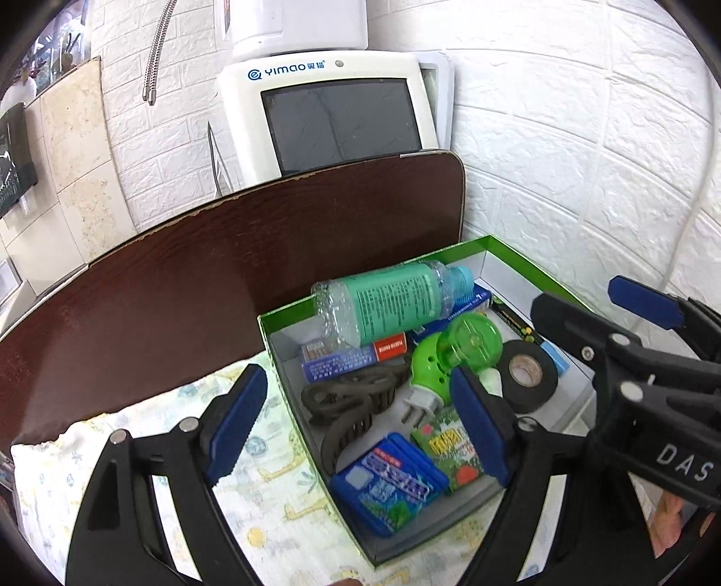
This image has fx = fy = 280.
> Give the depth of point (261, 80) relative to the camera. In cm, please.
16.6
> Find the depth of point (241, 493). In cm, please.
16.5
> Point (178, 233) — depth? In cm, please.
15.4
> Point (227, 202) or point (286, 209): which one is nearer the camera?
point (227, 202)
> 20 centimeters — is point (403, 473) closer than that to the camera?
Yes
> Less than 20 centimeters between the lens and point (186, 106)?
No
